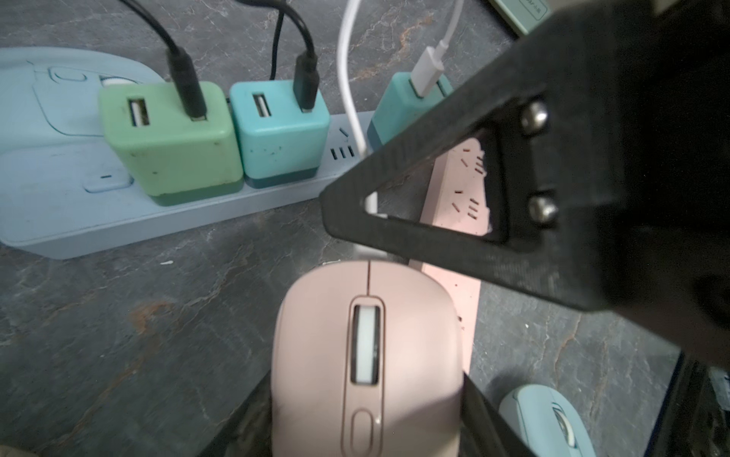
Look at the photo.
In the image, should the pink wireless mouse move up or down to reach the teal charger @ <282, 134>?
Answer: up
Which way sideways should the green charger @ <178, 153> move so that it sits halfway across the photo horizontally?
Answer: right
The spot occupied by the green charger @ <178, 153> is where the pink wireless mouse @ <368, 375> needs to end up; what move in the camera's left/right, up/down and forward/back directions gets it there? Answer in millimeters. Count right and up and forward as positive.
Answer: (-71, +66, +24)
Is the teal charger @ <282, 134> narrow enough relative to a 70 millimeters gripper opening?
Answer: Yes.
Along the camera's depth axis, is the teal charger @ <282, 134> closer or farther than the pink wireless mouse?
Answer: farther
